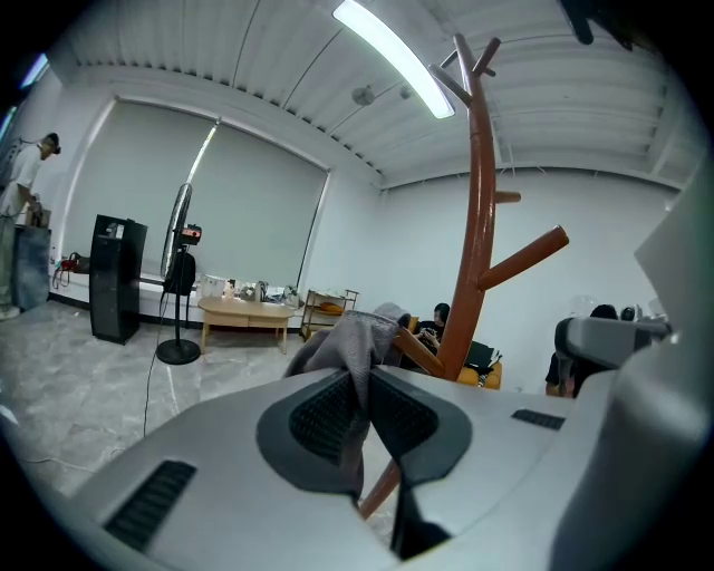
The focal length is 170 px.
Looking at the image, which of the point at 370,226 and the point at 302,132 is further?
the point at 370,226

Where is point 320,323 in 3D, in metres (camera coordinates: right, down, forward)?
(-0.537, 0.565, 2.353)

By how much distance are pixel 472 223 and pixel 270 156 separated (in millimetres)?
2689

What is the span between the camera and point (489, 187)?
15.8 centimetres

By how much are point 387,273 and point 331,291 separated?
92.1cm

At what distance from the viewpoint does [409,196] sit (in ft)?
8.232

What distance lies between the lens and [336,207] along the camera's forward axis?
7.996 ft

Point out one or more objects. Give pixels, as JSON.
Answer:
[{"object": "grey cloth", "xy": [356, 336]}]

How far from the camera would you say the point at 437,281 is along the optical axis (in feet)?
6.729

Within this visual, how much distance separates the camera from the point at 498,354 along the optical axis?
4.232ft

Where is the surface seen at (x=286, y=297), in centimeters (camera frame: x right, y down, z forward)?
(-100.0, 17.3, 223.3)

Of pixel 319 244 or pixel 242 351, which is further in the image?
pixel 319 244

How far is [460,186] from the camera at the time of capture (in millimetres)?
1933

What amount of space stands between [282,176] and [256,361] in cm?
232.3

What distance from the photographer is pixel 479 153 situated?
16.0 centimetres

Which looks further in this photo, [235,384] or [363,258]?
[363,258]

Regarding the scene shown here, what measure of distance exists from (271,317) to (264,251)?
1.005 metres

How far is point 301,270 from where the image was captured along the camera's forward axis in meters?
2.458
